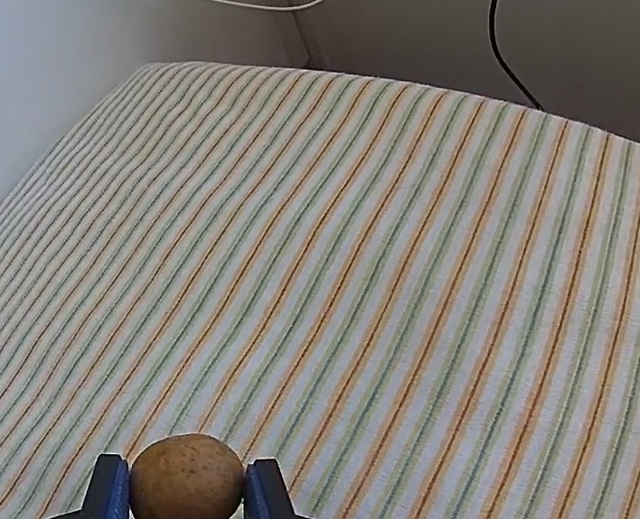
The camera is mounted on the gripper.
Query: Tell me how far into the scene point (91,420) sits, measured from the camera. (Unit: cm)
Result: 17.6 cm
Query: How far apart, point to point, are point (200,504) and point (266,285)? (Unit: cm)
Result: 9.8 cm
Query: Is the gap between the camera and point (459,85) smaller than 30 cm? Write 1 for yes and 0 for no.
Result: 0
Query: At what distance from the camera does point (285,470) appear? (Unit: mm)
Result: 151 mm
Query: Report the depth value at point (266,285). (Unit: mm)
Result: 195 mm
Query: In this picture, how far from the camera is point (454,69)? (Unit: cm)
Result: 43.3 cm
